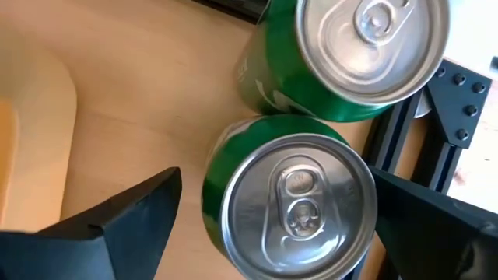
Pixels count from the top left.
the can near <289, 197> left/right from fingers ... 0.3 cm right
